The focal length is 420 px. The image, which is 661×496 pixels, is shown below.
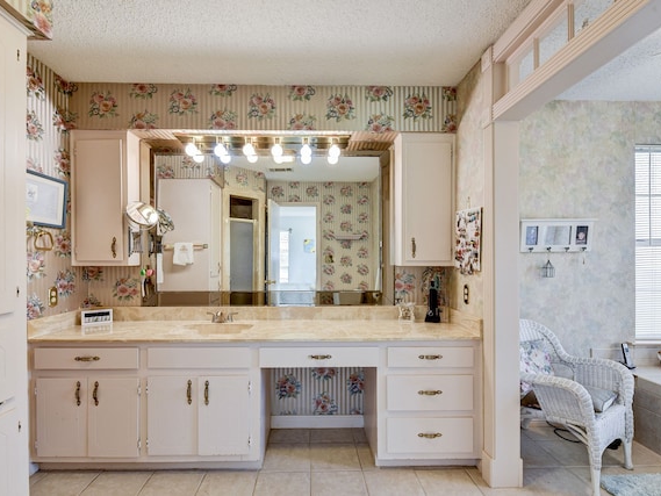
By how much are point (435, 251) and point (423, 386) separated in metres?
0.90

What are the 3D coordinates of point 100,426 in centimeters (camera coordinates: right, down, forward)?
(-133, 104, 249)

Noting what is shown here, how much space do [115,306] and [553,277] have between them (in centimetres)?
324

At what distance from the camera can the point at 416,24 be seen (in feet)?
7.10

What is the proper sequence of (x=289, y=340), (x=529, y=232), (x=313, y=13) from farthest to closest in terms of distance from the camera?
(x=529, y=232) > (x=289, y=340) > (x=313, y=13)

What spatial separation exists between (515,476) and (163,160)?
3.09 m

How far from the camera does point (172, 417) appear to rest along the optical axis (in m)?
2.49

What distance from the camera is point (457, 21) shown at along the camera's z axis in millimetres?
2134

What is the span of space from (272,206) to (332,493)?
1909mm

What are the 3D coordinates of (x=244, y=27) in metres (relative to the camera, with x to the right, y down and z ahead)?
(-0.44, -1.14, 2.19)

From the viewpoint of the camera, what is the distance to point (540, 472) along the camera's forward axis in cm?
252

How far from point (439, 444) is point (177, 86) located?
9.35 feet

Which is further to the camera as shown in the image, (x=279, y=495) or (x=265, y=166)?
(x=265, y=166)

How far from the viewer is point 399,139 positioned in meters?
2.93

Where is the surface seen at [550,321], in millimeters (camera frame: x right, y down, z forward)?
(1676, 559, 3196)

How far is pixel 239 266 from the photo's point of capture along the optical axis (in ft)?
10.4

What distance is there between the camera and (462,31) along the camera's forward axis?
2.23 m

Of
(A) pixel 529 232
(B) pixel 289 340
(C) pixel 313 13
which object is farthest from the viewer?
(A) pixel 529 232

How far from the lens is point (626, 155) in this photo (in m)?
3.21

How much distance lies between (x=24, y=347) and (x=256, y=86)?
2.05 meters

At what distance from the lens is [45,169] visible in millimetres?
2643

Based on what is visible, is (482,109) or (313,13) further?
(482,109)

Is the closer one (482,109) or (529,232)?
(482,109)
